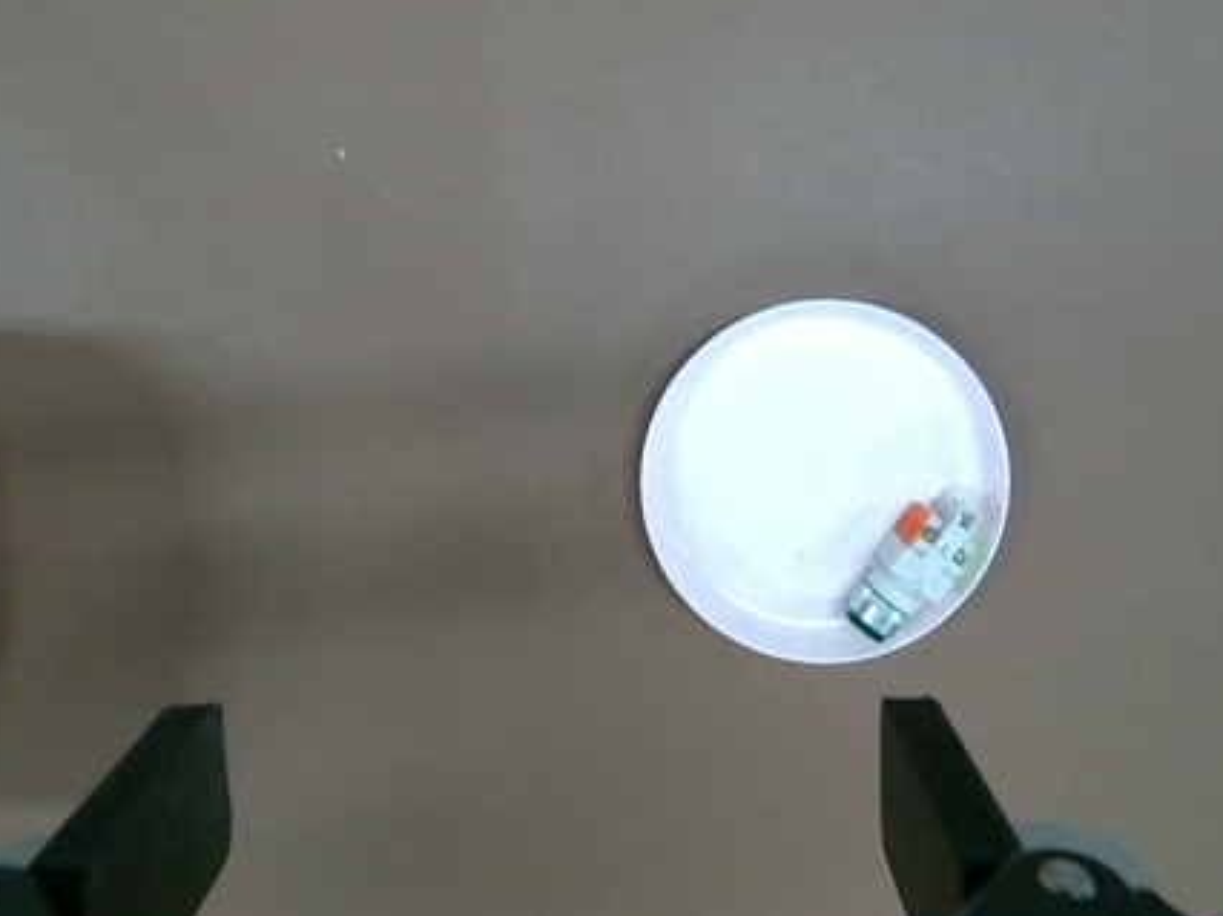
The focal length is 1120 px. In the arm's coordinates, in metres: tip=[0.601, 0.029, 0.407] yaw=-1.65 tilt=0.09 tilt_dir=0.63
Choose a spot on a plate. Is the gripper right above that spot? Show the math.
Plate: pixel (822, 414)
Going straight down, the gripper lands at: (646, 394)
Gap right in the image ≈ 0.090 m
Gap up in the image ≈ -0.011 m
Image right, in the arm's axes = (cos(yaw), sin(yaw)) = (cos(-1.65), sin(-1.65)) = (-0.079, -0.997)
Image up, in the arm's axes = (-sin(yaw), cos(yaw)) = (0.997, -0.079)
Move = gap right * image right + gap up * image up = 0.090 * (-0.079, -0.997) + (-0.011) * (0.997, -0.079) = (-0.018, -0.089) m
New position = tip + move = (0.601, 0.029) + (-0.018, -0.089) = (0.583, -0.060) m
Distance to move = sqrt((-0.018)^2 + (-0.089)^2) = 0.091 m
Lined up (within 0.02 m)? 0.091 >= 0.02, so no
